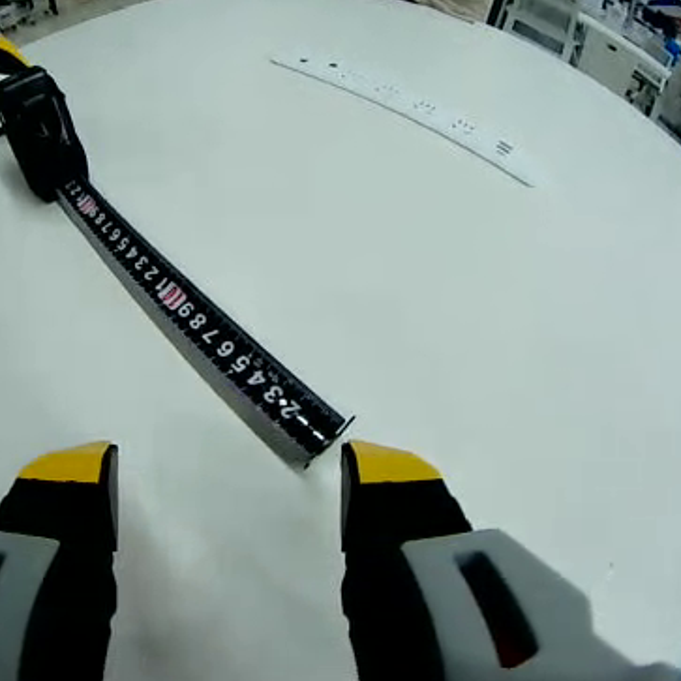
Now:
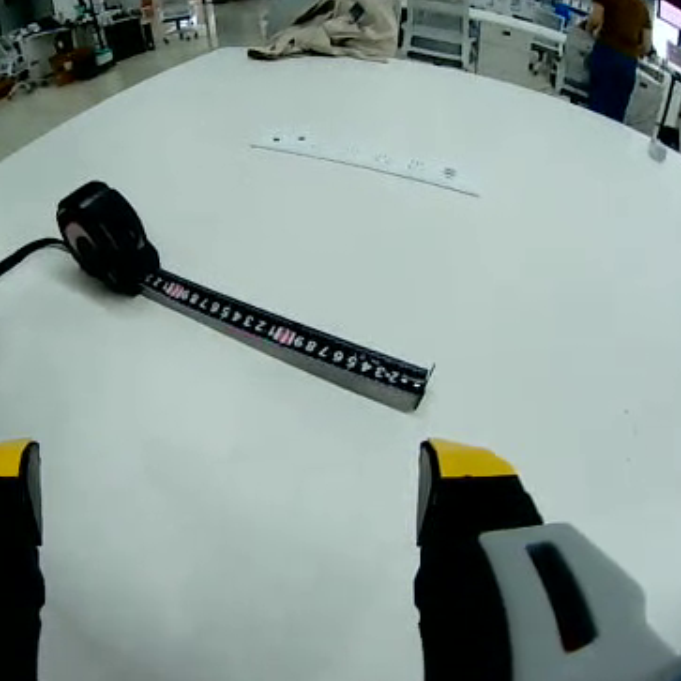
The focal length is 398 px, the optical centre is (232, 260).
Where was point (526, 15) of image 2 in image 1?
[635, 40]
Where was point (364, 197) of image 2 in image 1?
[380, 146]
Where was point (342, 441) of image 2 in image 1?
[181, 469]
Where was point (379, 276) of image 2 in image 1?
[352, 251]
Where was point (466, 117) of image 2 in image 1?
[545, 99]
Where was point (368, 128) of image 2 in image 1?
[422, 75]
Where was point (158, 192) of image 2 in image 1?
[143, 93]
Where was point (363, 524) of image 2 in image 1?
[155, 587]
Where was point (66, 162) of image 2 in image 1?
[78, 53]
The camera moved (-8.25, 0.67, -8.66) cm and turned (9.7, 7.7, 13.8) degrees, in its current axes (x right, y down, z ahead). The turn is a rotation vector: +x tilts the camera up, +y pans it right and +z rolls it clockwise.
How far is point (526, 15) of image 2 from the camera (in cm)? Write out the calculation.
Match in image 1: (635, 40)
Lens distortion: too large to triangulate
Depth by eye ~ 325.5 cm
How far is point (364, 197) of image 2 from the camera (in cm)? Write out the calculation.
Match in image 1: (380, 146)
Lens distortion: too large to triangulate
Depth by eye ~ 40.4 cm
